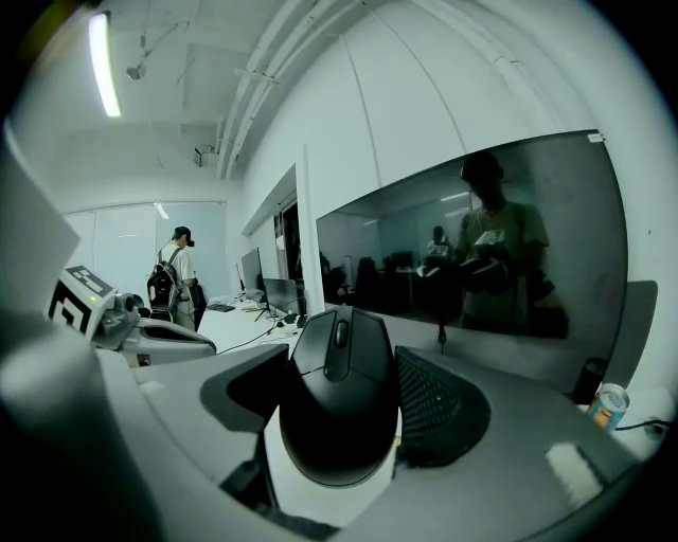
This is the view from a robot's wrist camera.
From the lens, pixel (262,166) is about 1.50 metres away.
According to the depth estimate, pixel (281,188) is 1.25 metres from the camera.
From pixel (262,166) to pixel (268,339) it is 1.75 metres.
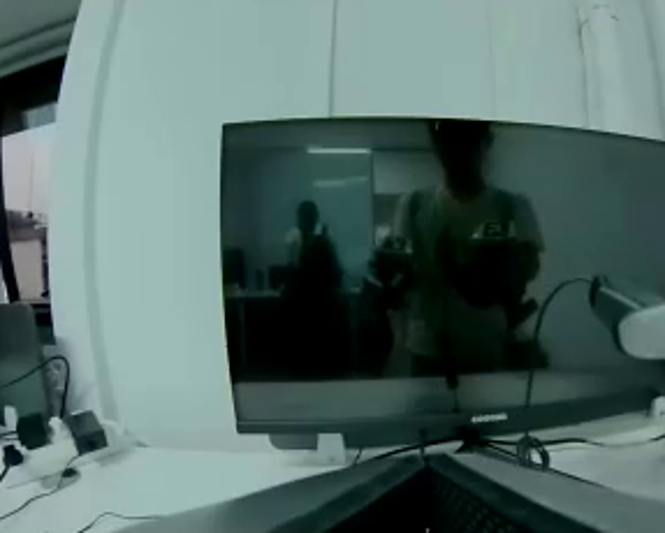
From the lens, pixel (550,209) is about 0.34 metres away.
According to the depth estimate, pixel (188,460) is 0.52 metres from the camera.
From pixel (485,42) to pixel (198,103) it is 0.55 metres.
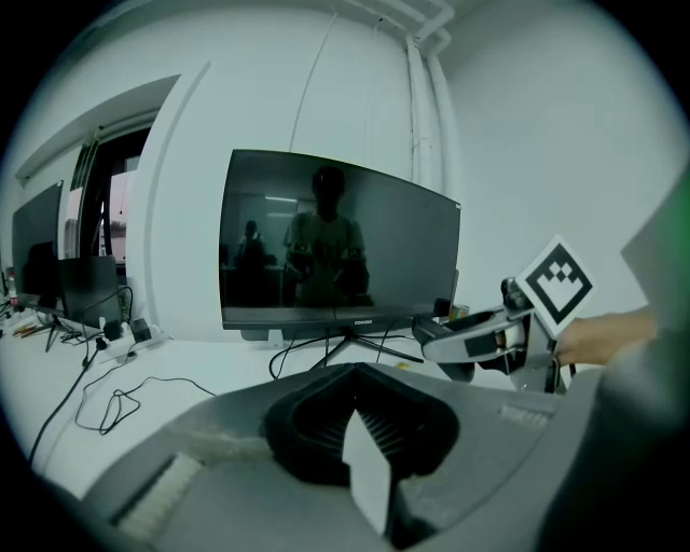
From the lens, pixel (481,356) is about 0.12 metres away.
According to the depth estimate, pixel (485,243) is 0.62 metres from the camera.
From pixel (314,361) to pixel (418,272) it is 0.35 metres.
